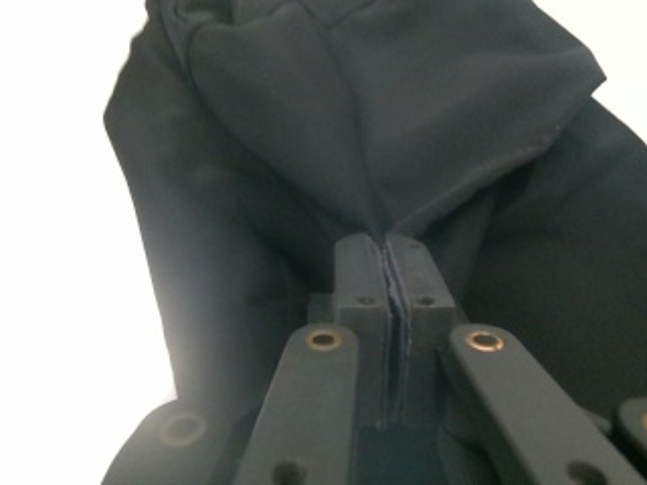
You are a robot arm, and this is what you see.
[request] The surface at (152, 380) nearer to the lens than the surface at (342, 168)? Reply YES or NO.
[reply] YES
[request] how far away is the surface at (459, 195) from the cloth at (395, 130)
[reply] Close to 3.8 cm.
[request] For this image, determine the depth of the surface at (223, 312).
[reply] Maybe 16.2 cm.
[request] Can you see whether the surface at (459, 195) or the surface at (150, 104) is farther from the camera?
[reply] It's the surface at (150, 104).
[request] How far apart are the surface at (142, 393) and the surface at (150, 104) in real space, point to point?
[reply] I get 12.4 cm.
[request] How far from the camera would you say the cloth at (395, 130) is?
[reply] About 17.7 cm.
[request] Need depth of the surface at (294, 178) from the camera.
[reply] Depth: 17.0 cm.
